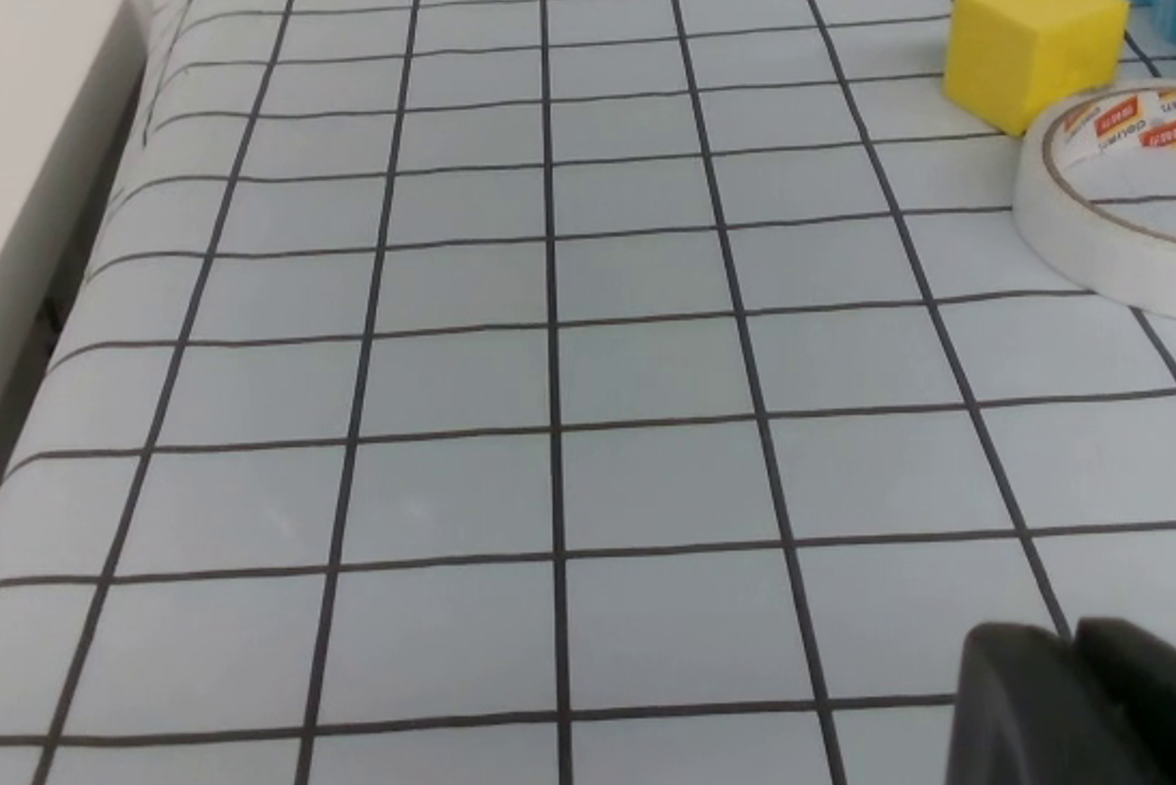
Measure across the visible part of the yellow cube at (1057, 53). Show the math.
Actual size ≈ 5.0 cm
Opposite edges: (950, 40), (1118, 61)
Size in the image = √((1118 − 950)² + (61 − 40)²) = 169 px
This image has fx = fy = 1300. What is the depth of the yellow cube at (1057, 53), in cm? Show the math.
Distance = focal length × actual size ÷ size in the image = 1300 × 5.0 ÷ 169 = 38.5 cm
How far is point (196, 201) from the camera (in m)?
0.408
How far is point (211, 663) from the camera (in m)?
0.267
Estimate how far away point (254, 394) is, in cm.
33.4
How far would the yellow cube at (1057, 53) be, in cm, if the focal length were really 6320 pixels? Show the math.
Distance = focal length × actual size ÷ size in the image = 6320 × 5.0 ÷ 169 = 187.0 cm
